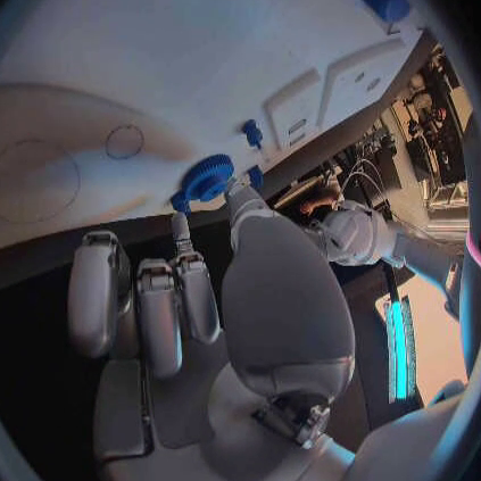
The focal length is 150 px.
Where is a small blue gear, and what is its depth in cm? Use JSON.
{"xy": [205, 181], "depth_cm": 15.2}
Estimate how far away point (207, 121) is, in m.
0.094
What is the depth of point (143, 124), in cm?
6.9
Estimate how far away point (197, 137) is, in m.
0.105
